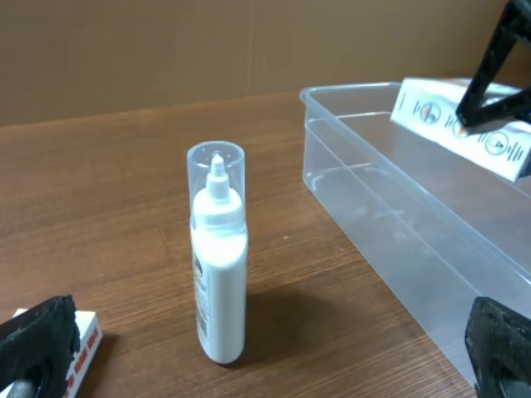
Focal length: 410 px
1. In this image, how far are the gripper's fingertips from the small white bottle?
~11.5 cm.
